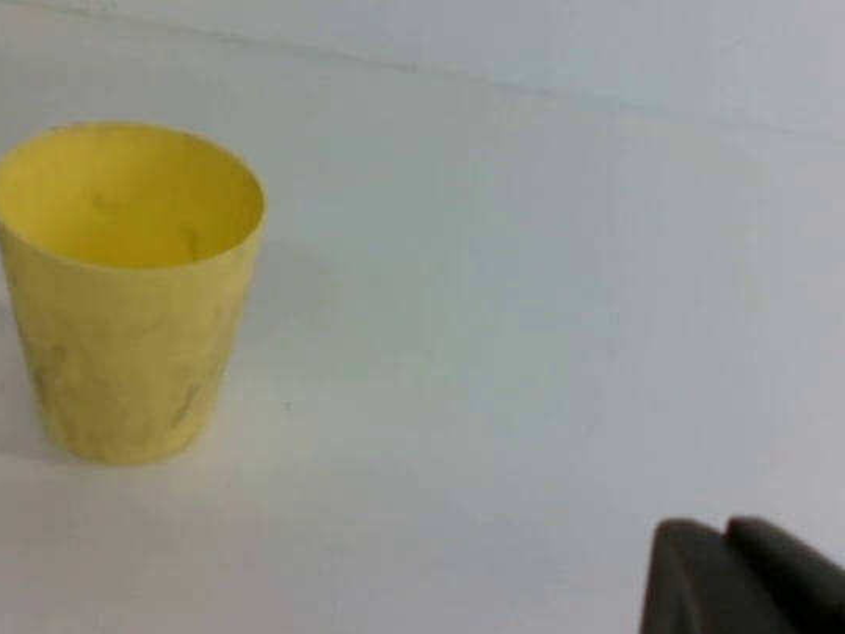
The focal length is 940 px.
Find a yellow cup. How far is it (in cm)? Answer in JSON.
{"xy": [127, 289], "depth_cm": 24.6}
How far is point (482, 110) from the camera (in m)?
0.544
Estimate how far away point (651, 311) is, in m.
0.417
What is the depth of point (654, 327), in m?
0.408
